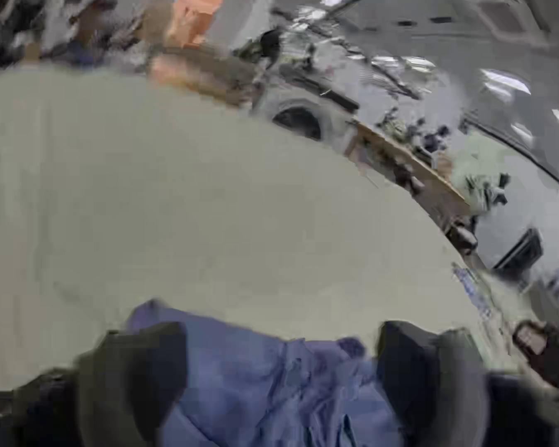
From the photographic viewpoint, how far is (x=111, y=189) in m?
0.256

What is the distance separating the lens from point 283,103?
4.272 feet

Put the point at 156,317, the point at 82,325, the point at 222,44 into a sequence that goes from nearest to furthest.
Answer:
the point at 82,325 < the point at 156,317 < the point at 222,44

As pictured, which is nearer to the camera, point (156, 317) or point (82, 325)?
point (82, 325)

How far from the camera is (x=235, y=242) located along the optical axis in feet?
1.025

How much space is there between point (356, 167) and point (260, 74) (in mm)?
850

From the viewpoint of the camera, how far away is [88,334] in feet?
0.447

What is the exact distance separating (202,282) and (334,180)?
0.602 meters

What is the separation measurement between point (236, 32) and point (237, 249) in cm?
633.1

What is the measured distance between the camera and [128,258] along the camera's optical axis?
0.209 m

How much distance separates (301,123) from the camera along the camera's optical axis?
4.634 ft

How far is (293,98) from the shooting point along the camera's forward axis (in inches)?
50.39

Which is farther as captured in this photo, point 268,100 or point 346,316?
point 268,100

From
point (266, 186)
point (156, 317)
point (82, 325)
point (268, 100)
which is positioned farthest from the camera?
point (268, 100)

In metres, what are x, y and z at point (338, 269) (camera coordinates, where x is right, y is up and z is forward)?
(0.100, -0.079, 0.390)

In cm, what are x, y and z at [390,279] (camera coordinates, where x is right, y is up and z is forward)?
(23.6, -12.1, 46.0)

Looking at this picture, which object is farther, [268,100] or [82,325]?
[268,100]

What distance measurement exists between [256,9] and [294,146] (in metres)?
5.917

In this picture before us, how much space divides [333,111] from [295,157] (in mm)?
829

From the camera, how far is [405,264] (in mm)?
562

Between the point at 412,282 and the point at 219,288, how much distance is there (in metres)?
0.476

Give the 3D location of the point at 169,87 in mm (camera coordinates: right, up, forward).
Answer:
(-386, 474, 679)

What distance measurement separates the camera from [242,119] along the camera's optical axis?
772 millimetres
